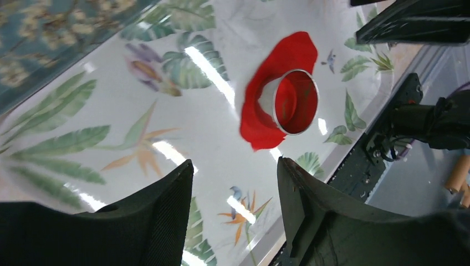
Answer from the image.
- fingertip-to-leaf-print tray seen at x=136, y=112 distance: 0.126 meters
